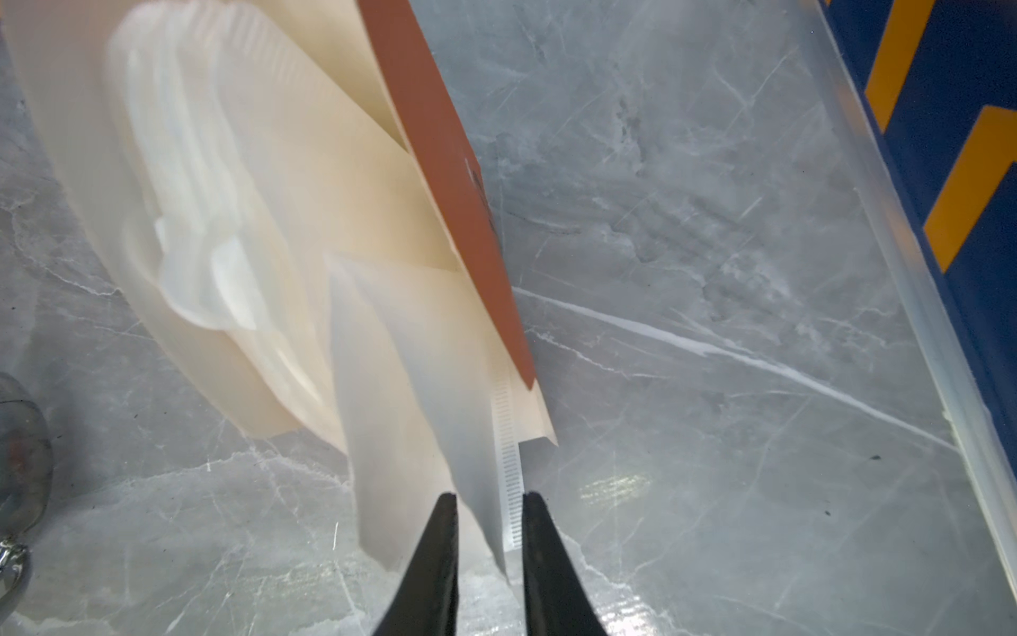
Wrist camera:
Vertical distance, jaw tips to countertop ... 2.9 inches
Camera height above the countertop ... 6.8 inches
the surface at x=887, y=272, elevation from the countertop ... 0.0 inches
